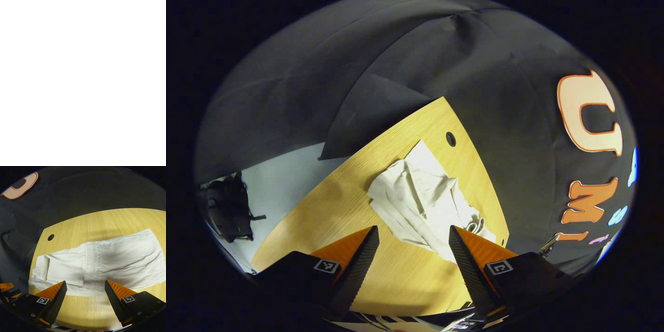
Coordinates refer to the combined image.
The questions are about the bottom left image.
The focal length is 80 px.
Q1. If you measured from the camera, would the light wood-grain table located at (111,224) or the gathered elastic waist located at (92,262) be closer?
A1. gathered elastic waist

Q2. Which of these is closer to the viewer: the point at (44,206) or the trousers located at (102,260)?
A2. trousers located at (102,260)

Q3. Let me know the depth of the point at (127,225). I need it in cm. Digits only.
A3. 30.1

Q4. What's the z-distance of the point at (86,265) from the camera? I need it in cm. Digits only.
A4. 23.3

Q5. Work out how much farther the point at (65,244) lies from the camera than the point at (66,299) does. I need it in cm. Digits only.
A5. 16.2

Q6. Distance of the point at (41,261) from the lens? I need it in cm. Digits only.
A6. 37.7

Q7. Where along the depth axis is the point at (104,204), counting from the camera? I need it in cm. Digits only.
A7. 34.5

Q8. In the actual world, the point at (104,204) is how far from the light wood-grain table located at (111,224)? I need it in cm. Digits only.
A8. 14.6

